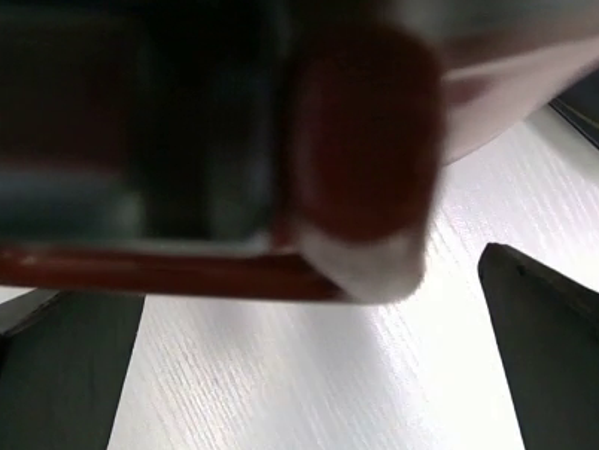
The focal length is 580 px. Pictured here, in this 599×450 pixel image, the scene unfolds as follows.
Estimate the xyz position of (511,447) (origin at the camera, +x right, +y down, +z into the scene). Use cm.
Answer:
(9.1, 9.5, 25.0)

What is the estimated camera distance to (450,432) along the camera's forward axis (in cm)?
25.1

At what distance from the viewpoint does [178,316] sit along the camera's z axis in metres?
0.254

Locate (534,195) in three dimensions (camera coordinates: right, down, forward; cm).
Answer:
(10.6, -1.3, 25.6)

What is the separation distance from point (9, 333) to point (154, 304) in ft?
0.537

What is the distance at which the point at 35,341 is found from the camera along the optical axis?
0.314 ft

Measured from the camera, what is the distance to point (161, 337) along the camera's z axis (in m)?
0.253

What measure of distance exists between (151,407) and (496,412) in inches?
5.80

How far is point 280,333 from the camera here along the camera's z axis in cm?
25.3

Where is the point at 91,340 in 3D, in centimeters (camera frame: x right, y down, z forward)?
(-4.1, 2.3, 11.8)

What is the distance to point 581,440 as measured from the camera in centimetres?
9.8

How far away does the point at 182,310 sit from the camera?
0.832 feet

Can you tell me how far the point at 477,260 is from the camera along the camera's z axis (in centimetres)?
25.4

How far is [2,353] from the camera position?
0.284 ft

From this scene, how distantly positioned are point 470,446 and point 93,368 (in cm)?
18.5

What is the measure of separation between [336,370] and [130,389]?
8.7 centimetres

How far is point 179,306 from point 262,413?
0.058 metres
